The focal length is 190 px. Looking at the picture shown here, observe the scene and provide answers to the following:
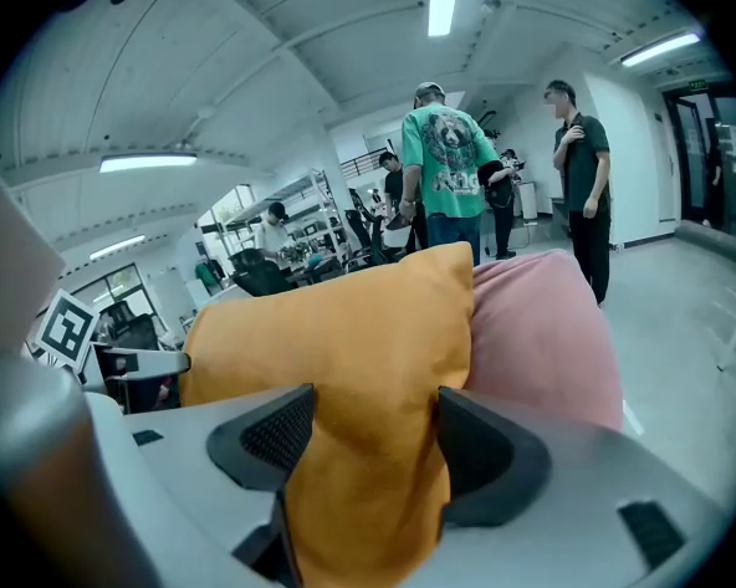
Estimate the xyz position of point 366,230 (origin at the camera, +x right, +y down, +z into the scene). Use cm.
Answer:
(-2.9, -92.5, 265.6)

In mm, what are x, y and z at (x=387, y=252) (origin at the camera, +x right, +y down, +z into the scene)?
(262, -561, 2519)

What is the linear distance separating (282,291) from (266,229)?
1243mm

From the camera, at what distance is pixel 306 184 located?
2.578 metres

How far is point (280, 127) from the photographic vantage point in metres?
2.178

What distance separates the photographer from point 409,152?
78.3cm

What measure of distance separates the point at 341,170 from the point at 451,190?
7.857 ft

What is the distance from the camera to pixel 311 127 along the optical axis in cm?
228.0

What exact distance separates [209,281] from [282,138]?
4.330m

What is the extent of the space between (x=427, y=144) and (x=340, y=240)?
239.3 centimetres

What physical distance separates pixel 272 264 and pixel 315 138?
2418mm

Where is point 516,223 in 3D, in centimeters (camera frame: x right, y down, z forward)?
(273.5, -130.8, 279.5)

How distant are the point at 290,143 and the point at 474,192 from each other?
309.0cm

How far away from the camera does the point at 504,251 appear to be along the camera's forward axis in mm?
2289

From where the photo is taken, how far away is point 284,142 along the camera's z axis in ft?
8.015

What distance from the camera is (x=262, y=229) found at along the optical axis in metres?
2.195

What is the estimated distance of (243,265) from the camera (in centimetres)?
127.3

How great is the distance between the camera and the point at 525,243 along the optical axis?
2.523 m
